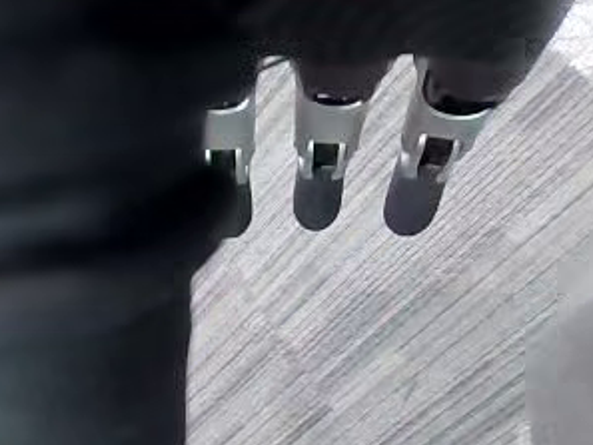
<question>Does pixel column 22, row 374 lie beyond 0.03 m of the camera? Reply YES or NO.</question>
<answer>YES</answer>
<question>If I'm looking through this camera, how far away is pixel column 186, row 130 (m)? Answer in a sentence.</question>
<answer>The camera's distance to pixel column 186, row 130 comes out to 0.059 m.</answer>
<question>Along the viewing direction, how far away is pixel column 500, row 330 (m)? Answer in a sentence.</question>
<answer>From the viewpoint of this photo, pixel column 500, row 330 is 0.579 m away.</answer>
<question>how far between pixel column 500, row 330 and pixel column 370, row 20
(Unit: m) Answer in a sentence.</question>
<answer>Measured point to point, pixel column 500, row 330 and pixel column 370, row 20 are 0.538 m apart.</answer>
